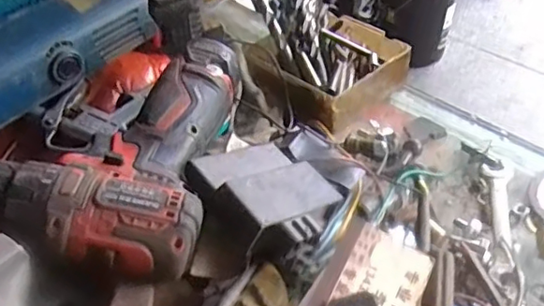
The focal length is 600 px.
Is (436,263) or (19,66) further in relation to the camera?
(19,66)

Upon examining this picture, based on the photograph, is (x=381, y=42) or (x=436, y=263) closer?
(x=436, y=263)

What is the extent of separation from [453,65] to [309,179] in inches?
83.39

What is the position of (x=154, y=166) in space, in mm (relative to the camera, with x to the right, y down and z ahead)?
(-72, 8, 366)

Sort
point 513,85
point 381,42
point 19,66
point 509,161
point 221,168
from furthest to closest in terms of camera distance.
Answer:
point 513,85
point 381,42
point 509,161
point 19,66
point 221,168

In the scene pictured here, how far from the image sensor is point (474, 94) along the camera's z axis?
217.2 cm

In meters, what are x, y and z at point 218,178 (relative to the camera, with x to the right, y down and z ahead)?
(-0.032, 0.015, 0.354)

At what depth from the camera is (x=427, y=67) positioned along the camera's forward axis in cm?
234.9

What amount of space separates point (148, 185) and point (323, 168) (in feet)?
0.414

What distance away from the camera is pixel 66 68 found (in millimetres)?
426

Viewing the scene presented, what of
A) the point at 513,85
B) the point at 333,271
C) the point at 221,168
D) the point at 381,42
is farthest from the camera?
the point at 513,85

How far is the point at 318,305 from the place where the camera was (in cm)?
32.0

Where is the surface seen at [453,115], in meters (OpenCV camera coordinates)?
(0.154, -0.032, 0.505)

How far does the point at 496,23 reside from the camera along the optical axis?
2.548 meters

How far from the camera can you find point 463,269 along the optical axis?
0.376 metres

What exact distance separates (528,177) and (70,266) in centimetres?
32.5

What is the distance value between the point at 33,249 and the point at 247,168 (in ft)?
0.431

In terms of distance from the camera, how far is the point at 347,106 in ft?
1.606

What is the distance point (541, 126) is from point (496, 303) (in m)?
1.849

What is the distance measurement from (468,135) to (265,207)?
0.213 metres

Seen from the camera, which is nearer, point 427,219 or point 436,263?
point 436,263

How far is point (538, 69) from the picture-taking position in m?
2.280

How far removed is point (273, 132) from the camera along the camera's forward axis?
46.4 centimetres
